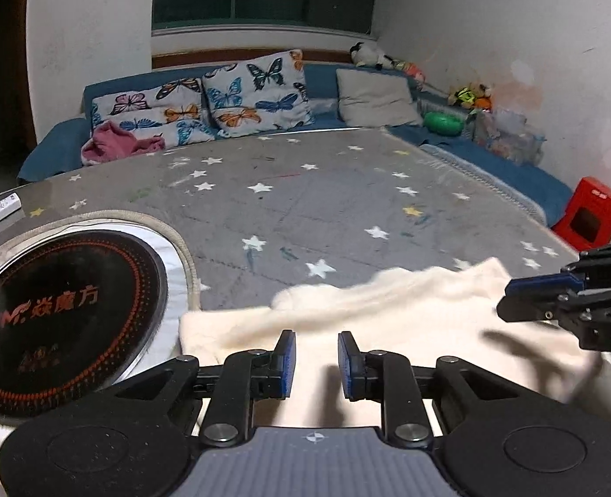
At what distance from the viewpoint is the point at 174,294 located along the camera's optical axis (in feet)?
0.81

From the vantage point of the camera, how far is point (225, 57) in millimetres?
1870

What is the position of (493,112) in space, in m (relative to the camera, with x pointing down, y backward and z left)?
(-0.869, -1.672, -1.171)

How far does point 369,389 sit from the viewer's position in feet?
0.30

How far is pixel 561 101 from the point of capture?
1.40 m

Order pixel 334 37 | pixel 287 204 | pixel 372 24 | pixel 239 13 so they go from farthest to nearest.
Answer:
pixel 372 24 > pixel 334 37 > pixel 239 13 > pixel 287 204

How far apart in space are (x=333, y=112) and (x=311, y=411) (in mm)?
2163

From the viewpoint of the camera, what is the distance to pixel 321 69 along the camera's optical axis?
6.282 feet

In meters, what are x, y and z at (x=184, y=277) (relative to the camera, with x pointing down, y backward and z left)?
(0.024, -0.264, 0.103)

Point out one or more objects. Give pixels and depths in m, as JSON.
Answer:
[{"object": "round black induction hob", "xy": [60, 315], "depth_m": 0.213}, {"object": "blue sofa", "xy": [491, 161], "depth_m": 1.597}, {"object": "cream-white fluffy garment", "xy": [403, 319], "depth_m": 0.212}, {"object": "grey star-patterned table", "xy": [315, 196], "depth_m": 0.391}, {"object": "red stool", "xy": [590, 213], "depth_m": 1.189}]

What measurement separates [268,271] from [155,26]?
8.337 ft

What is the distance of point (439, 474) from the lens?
4.5cm

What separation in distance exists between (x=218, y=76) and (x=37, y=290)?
1694 mm

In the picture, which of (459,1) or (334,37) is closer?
(459,1)

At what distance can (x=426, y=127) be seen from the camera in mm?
2001

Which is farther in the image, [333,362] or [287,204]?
[287,204]

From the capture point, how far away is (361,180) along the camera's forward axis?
17.31 inches

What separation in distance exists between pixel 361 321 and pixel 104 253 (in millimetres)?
253
